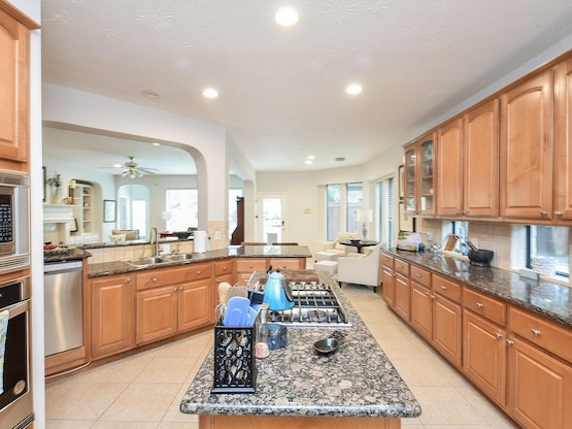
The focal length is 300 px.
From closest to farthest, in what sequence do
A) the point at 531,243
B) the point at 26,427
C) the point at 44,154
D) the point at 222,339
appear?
the point at 222,339 < the point at 26,427 < the point at 531,243 < the point at 44,154

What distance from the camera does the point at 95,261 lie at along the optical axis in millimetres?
3125

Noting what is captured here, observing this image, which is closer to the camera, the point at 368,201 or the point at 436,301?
the point at 436,301

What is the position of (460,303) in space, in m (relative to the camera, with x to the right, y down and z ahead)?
(1.44, 0.73, 2.48)

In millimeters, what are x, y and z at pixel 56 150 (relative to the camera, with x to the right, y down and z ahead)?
(-4314, -1211, 5563)

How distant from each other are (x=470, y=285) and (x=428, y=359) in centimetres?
106

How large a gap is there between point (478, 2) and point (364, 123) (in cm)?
234

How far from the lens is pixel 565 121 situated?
184cm

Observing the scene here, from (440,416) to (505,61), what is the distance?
2726mm

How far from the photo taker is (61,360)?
2.52 metres

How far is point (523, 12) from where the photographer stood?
179cm

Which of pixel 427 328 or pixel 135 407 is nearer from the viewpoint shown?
pixel 135 407

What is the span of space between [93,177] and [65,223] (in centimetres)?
179

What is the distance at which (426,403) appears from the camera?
88.8 inches

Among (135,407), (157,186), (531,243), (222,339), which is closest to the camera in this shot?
(222,339)

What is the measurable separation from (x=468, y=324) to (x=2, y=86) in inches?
129

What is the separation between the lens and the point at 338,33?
199 centimetres

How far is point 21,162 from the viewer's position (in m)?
1.47

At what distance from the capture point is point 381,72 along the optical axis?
2.55 m

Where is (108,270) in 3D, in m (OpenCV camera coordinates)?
(-1.67, 0.53, 2.80)

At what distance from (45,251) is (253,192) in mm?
5388

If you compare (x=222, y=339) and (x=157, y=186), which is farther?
(x=157, y=186)

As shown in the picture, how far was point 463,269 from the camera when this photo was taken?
9.19ft
